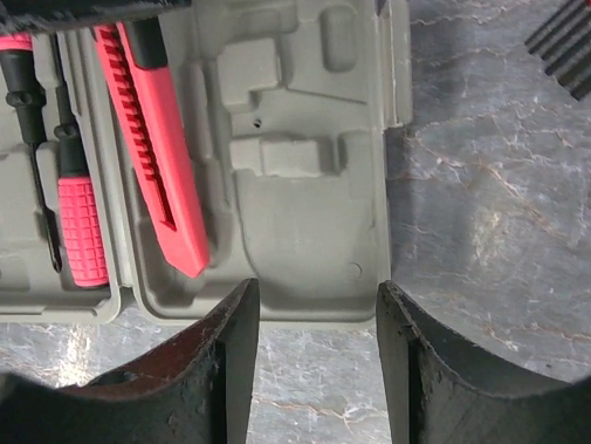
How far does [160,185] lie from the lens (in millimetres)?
200

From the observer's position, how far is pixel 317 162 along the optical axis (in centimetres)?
18.7

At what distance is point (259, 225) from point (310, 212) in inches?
1.00

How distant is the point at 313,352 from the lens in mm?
225

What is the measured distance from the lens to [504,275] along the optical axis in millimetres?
192

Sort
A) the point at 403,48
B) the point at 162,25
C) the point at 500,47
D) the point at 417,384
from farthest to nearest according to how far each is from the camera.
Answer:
the point at 162,25
the point at 500,47
the point at 403,48
the point at 417,384

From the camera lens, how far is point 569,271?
0.602ft

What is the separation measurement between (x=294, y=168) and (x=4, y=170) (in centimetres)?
15.4

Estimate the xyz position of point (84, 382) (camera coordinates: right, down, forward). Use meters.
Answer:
(-0.124, 0.094, 0.273)

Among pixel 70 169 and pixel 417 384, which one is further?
pixel 70 169

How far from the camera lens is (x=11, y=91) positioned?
224mm

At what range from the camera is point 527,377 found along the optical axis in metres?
0.070

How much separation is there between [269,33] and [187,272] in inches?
4.32

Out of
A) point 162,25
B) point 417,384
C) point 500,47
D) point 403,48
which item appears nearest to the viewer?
point 417,384

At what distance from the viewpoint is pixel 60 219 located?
0.240 meters

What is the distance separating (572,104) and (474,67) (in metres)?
0.041

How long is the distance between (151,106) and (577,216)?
0.572 feet

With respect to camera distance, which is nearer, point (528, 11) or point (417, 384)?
point (417, 384)

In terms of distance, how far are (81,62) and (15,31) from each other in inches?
3.98

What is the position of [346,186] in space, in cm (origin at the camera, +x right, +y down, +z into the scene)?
(2.2, -1.5, 19.7)

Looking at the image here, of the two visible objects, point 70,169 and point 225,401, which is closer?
point 225,401

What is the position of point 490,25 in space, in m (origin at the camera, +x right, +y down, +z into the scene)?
(0.077, -0.077, 0.178)

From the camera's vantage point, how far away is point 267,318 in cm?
20.9
